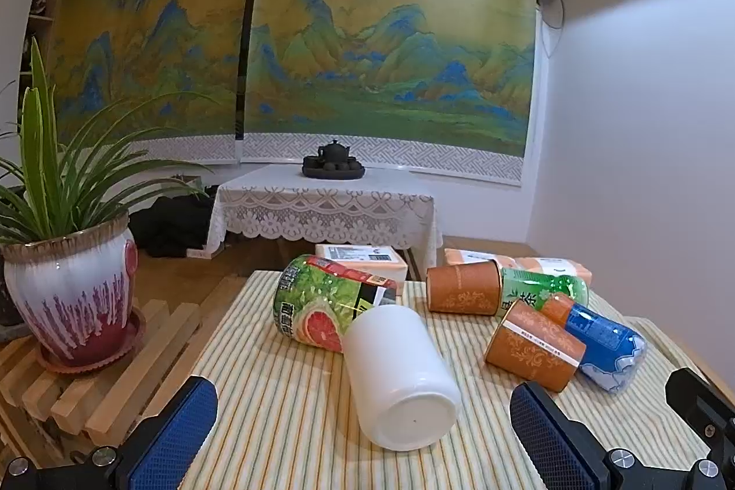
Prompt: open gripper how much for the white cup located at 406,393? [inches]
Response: Roughly 2.6 inches.

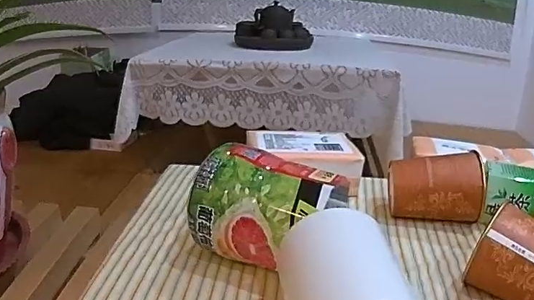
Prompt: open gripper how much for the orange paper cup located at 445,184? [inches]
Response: Roughly 2.3 inches.

